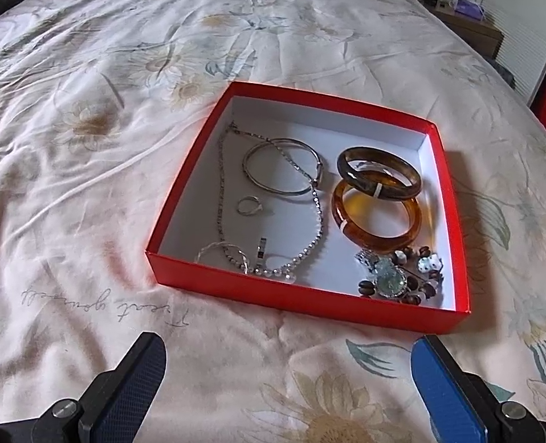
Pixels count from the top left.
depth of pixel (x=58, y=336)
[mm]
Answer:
About 192 millimeters from the camera.
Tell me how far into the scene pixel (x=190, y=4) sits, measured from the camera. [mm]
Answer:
Pixel (x=190, y=4) sits about 667 millimeters away.
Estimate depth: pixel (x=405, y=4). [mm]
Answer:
About 881 millimeters from the camera.
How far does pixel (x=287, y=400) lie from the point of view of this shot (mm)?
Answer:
Roughly 173 millimeters from the viewpoint.
